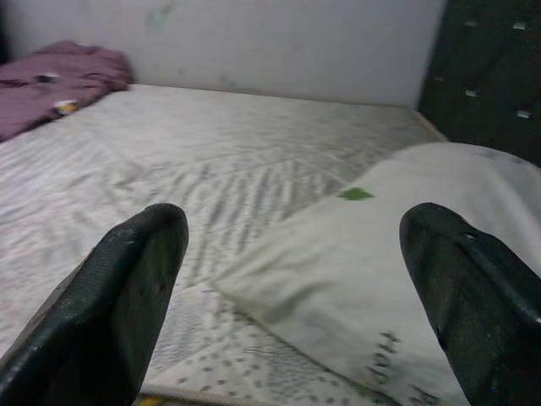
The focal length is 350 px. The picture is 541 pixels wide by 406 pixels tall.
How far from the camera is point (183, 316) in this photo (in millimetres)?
446

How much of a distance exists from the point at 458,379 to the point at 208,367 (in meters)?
0.36

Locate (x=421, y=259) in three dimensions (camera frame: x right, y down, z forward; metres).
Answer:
(0.039, 0.015, 0.091)

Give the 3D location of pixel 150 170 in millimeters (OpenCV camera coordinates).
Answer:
(-286, -72, 802)

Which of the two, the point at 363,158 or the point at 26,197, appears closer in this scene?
the point at 26,197

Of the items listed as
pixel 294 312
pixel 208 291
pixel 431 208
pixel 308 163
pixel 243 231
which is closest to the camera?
pixel 431 208

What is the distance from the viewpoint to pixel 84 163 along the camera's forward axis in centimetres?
81.0

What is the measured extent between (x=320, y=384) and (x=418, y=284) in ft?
1.11

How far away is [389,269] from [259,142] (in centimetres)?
70.8

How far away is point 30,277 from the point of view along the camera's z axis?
48.3cm

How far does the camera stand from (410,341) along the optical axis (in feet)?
1.02

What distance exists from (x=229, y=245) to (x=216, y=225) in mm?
63

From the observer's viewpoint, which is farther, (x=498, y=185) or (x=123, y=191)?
(x=123, y=191)

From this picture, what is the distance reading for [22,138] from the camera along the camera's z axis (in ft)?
3.00

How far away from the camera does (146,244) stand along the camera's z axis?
0.242 ft

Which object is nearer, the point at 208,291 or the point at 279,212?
the point at 208,291

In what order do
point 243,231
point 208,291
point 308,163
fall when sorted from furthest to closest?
point 308,163 > point 243,231 > point 208,291

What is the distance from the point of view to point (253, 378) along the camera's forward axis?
0.38 metres

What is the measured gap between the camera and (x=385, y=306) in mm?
334

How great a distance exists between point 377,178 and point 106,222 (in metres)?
0.47

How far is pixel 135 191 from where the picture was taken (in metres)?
0.71

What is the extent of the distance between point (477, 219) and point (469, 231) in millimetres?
369

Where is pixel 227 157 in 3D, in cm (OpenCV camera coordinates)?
(-11.7, -11.3, 89.3)
